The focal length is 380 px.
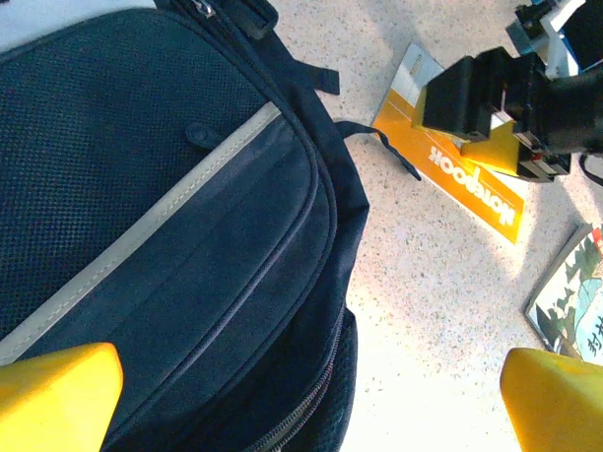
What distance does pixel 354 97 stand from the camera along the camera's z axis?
1.160 feet

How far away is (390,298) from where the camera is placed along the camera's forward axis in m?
0.315

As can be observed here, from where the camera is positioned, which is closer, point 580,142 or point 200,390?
point 200,390

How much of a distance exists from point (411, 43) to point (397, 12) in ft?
0.128

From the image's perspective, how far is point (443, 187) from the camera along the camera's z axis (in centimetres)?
37.4

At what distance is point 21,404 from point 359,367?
9.94 inches

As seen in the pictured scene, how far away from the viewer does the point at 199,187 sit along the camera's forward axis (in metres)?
0.198

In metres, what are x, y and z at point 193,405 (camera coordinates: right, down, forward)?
(-0.051, 0.085, 0.181)

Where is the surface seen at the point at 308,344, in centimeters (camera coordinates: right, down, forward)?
(0.4, 6.5, 20.9)

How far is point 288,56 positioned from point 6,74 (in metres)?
0.173

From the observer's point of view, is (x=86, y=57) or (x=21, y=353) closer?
(x=21, y=353)

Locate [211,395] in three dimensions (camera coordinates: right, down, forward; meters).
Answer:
(-0.044, 0.083, 0.187)

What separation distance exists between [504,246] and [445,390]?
0.165 m

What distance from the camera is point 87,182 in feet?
0.572

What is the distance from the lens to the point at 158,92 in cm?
20.2

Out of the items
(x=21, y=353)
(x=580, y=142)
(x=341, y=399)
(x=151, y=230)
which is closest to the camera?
(x=21, y=353)

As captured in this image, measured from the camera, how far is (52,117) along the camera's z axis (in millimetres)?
175

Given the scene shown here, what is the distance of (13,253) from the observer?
15.7 centimetres

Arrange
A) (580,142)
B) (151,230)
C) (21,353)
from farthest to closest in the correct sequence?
(580,142)
(151,230)
(21,353)

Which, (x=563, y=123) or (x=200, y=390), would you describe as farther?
(x=563, y=123)

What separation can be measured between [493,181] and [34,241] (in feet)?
1.338

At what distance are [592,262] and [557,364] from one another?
1.553 ft

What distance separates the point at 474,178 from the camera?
0.397m
